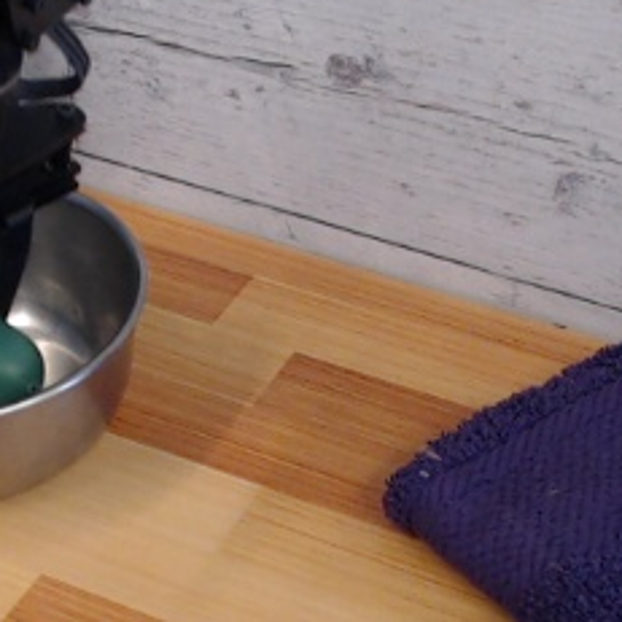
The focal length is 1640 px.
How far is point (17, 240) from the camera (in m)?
0.477
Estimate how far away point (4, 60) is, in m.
0.415
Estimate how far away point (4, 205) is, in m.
0.471
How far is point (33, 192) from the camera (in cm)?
47.4
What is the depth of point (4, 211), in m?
0.472
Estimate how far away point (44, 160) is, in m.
0.488
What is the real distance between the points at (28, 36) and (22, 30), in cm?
0.5
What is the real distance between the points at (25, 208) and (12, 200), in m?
0.004
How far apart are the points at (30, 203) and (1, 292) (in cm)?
3.3
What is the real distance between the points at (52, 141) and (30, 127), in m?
0.008
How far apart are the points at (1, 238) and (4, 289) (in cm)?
2.3
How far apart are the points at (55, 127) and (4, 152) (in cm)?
1.9
